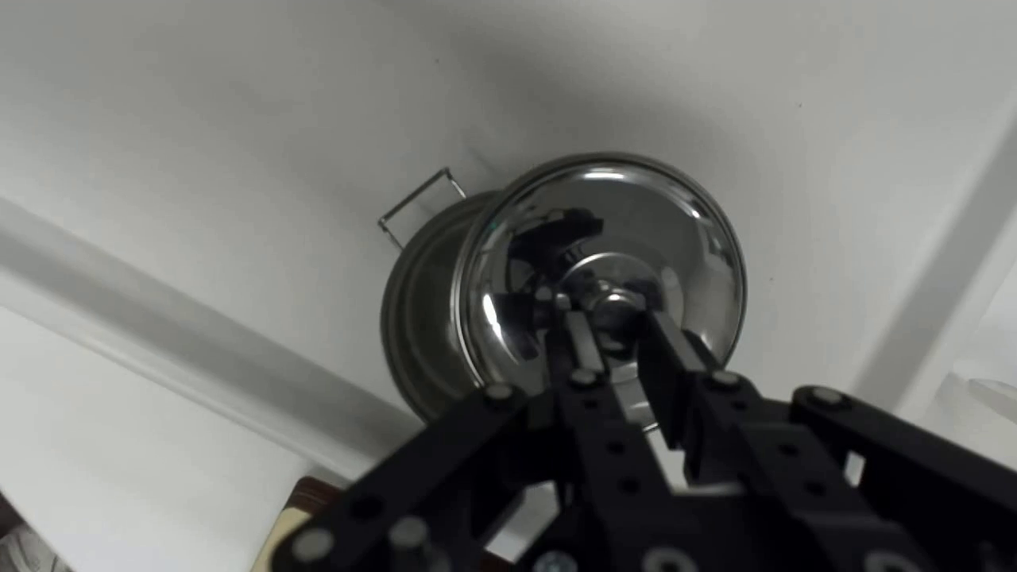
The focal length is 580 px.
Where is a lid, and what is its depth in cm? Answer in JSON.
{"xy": [605, 231], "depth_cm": 18.5}
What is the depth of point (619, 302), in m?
0.172
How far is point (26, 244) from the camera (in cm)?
22.4
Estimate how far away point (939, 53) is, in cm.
26.5
